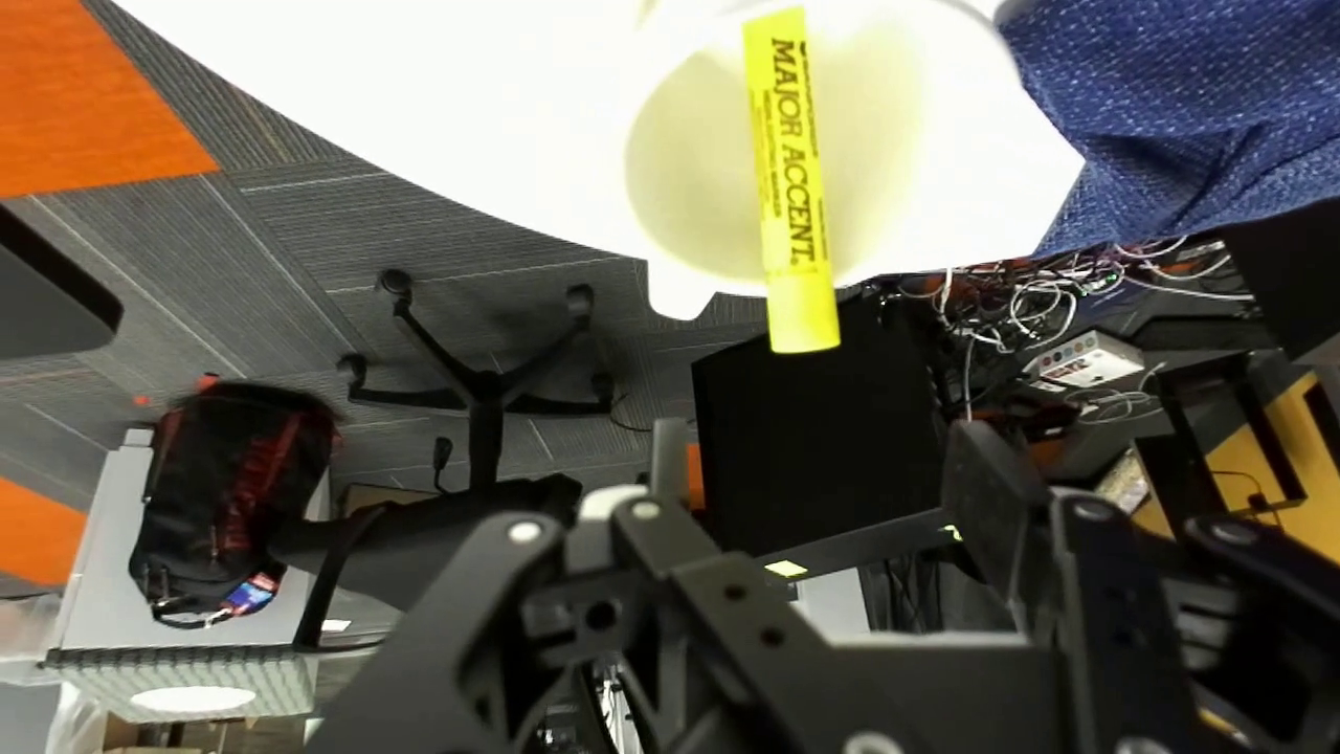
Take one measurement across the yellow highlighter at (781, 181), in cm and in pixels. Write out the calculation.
Real span ≈ 1.5 cm
Endpoints: (758, 184), (821, 178)
Apparent span = sqrt((821 - 758)^2 + (184 - 178)^2) = 63 px
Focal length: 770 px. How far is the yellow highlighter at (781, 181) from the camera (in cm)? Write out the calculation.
Distance from the camera = focal length * real span / apparent span = 770 * 1.5 / 63 = 18.3 cm
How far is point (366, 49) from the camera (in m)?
0.24
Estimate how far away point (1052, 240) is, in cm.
34.8
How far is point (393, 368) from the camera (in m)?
1.81
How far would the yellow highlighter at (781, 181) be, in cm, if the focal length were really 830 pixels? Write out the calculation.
Distance from the camera = focal length * real span / apparent span = 830 * 1.5 / 63 = 19.8 cm
